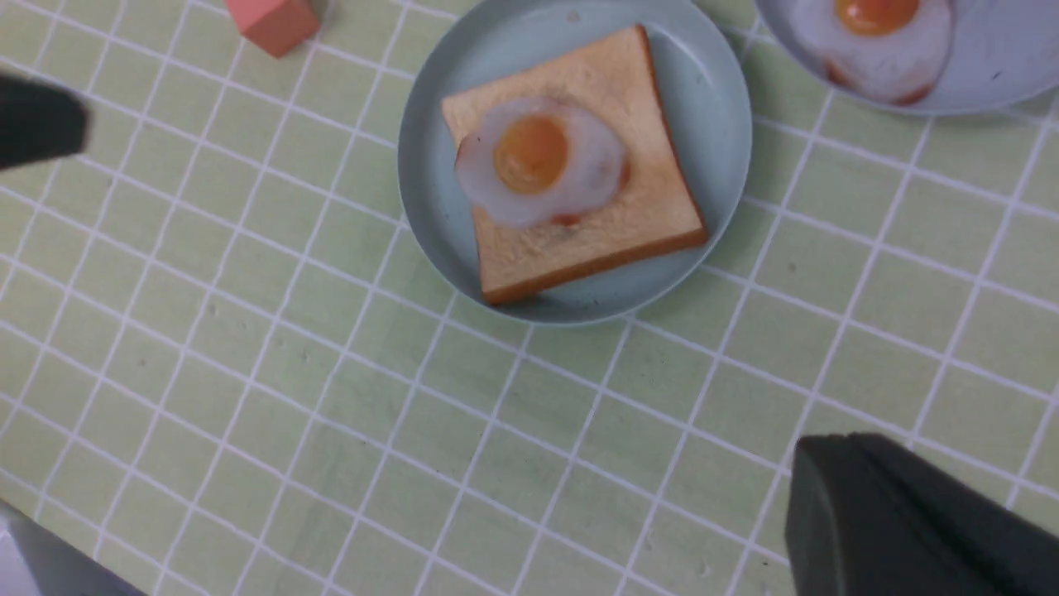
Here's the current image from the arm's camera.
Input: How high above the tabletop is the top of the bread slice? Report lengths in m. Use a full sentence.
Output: The top of the bread slice is 0.027m above the tabletop.
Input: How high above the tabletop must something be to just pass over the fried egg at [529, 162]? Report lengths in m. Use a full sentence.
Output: The top of the fried egg at [529, 162] is 0.030m above the tabletop.
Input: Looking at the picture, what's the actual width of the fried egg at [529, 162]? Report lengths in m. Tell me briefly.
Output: The estimated width of the fried egg at [529, 162] is 0.089m.
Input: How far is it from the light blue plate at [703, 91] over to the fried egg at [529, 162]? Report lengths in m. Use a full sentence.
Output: The Euclidean distance from the light blue plate at [703, 91] to the fried egg at [529, 162] measures 0.097m.
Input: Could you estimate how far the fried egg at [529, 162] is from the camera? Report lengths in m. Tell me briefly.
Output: The depth at the fried egg at [529, 162] is 0.381m.
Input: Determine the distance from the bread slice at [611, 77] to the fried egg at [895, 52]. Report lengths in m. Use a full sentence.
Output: The direct distance between the bread slice at [611, 77] and the fried egg at [895, 52] works out to 0.136m.
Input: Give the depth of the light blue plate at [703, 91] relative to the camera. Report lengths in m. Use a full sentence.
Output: The distance between the lens and the light blue plate at [703, 91] is 0.386m.
